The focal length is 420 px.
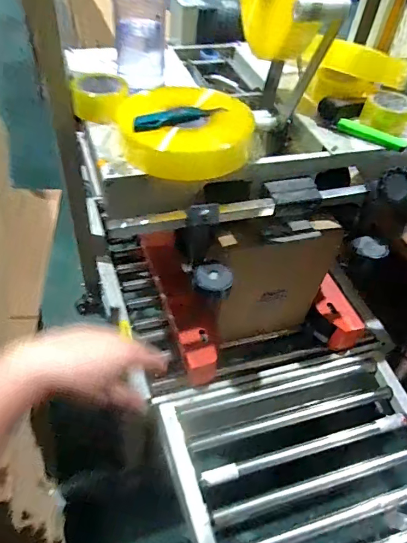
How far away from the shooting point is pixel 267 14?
2.518ft

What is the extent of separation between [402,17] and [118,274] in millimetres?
895

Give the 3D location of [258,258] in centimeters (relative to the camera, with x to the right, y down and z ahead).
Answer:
(11.6, -2.3, 91.2)

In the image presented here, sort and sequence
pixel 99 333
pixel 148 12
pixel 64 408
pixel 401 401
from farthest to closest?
1. pixel 64 408
2. pixel 401 401
3. pixel 148 12
4. pixel 99 333

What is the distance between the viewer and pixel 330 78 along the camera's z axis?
97.9 cm

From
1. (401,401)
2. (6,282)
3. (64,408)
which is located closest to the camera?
(6,282)

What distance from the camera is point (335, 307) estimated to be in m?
1.039

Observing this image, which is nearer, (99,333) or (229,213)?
(99,333)

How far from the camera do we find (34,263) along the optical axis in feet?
2.543

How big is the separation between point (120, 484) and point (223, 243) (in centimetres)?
82.8

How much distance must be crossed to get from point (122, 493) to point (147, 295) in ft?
1.988

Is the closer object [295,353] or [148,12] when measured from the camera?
[148,12]

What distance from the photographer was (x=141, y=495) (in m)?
1.194

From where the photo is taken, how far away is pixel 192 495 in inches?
31.37

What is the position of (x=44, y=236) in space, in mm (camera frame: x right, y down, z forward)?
(-299, -62, 789)

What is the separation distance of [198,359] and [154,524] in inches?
25.35

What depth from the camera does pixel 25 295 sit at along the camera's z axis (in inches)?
30.06

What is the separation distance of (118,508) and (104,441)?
0.681 feet

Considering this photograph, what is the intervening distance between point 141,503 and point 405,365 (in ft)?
2.986

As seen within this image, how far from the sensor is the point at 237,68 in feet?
3.745

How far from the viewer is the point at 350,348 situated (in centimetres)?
105.6

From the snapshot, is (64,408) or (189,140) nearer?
(189,140)

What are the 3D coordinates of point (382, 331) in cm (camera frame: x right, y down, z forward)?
(47.2, 16.4, 111.1)
